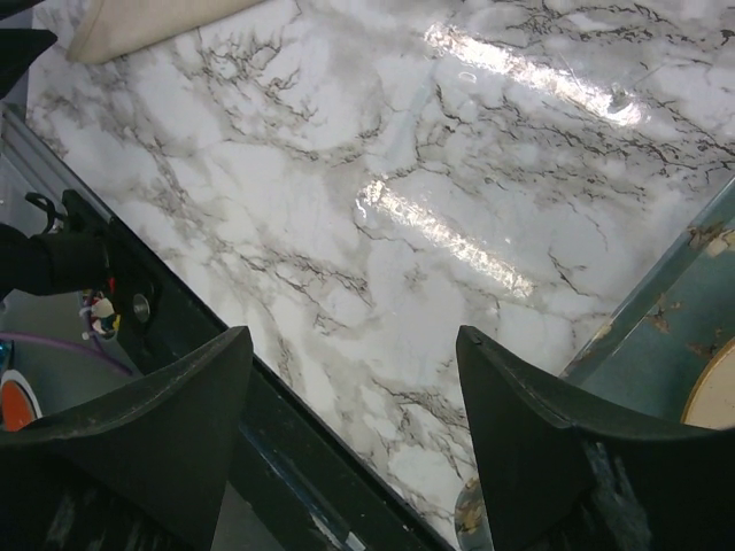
Between the point at [564, 59] and the point at [434, 420], the lens is nearest to the point at [564, 59].
distance from the point at [485, 270] to the point at [180, 385] is roughly 19.2 cm
The point at [689, 340] sits 20.0 cm from the camera.
